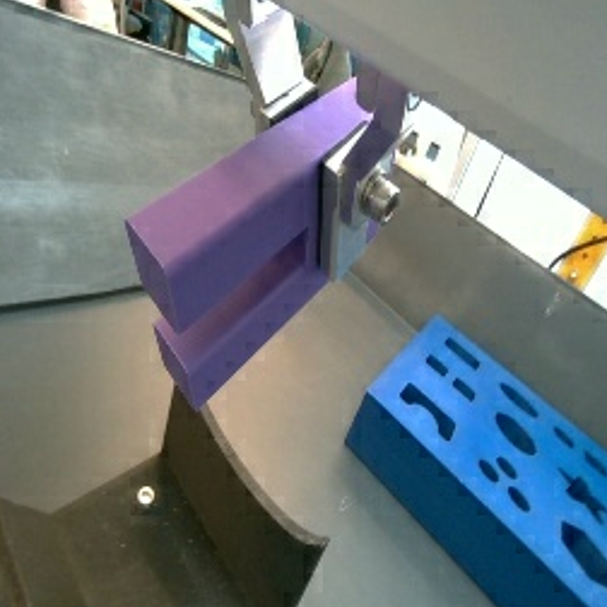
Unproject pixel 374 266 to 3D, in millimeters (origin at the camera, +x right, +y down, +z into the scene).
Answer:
(115, -45, 613)

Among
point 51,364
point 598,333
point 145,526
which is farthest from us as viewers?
point 598,333

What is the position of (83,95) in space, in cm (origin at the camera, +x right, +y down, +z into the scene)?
(-21.6, -15.3, 36.1)

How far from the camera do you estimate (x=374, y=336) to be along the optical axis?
20.28 inches

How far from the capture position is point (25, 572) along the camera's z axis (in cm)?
16.2

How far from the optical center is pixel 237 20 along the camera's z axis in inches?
4.66

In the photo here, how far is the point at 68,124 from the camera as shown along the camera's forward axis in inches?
13.62

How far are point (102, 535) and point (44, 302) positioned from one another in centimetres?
18.2

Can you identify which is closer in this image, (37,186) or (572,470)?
(37,186)

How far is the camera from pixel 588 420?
1.529 feet

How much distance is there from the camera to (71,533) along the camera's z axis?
20.3cm

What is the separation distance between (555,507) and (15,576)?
375 millimetres

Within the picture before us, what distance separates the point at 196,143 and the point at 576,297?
49.9 centimetres

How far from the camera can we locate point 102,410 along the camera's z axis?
27.1 cm

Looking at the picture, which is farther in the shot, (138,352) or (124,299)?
(124,299)

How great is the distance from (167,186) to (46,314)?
0.163m

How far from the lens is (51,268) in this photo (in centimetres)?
31.7

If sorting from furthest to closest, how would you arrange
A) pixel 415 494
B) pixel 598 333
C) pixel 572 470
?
pixel 598 333, pixel 572 470, pixel 415 494

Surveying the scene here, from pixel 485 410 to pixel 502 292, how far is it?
0.187 metres

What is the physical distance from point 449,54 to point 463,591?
31.7 cm

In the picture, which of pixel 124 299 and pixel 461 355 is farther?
pixel 461 355

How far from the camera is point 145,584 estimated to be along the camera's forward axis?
0.662 ft

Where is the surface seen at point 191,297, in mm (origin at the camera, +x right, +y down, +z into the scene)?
(-30, -1, 101)
